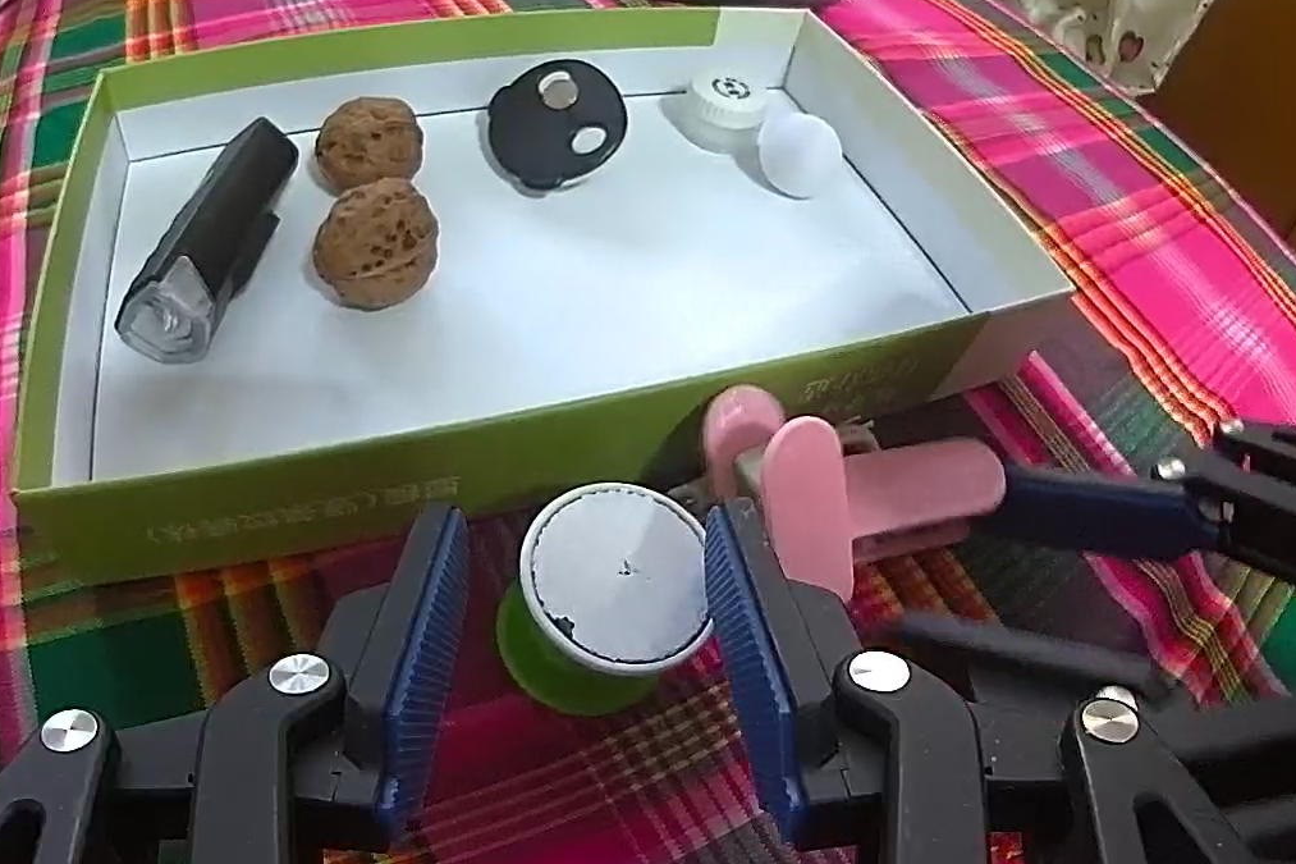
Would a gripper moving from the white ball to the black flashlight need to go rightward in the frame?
no
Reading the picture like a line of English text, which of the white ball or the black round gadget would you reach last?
the white ball
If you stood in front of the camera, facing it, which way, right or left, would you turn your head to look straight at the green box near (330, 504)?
right
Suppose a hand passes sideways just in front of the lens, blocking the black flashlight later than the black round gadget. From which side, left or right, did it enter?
right
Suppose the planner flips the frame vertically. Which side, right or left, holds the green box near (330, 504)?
left
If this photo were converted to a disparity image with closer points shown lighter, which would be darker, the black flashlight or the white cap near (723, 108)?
the white cap
